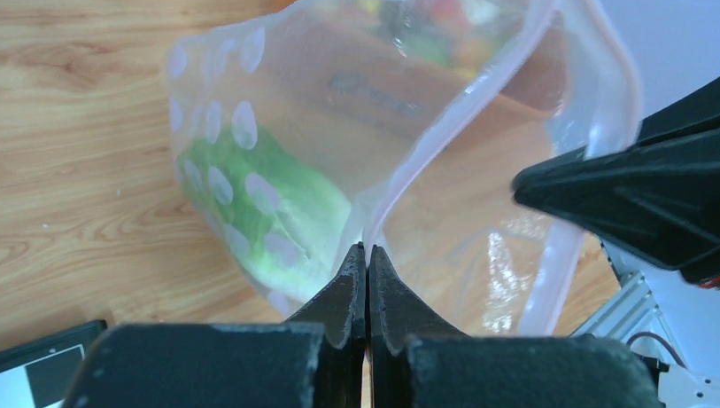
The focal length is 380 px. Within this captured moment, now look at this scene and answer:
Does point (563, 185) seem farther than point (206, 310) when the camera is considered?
No

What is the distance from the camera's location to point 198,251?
40.2cm

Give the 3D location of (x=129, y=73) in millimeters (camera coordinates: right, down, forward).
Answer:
(-251, -142, 422)

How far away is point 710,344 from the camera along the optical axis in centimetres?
65.5

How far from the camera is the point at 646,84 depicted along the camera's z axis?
0.605 m

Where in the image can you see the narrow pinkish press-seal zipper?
[451, 116]

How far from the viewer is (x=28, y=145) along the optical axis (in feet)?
1.203

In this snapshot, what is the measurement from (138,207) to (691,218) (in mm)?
431

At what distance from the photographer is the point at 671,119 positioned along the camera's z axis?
142 millimetres

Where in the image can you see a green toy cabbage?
(274, 215)

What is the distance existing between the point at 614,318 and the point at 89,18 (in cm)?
86.9

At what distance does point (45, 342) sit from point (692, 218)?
1.393ft

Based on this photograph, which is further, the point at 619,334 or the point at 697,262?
the point at 619,334

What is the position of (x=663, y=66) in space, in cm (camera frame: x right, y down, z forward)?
(47.4, -21.4, 57.9)

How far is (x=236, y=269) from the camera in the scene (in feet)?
1.356

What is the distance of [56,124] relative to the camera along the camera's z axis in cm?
38.0

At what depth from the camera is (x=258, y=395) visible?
1.20 inches

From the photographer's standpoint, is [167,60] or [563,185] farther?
[167,60]

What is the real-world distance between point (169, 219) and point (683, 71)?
73.8 centimetres
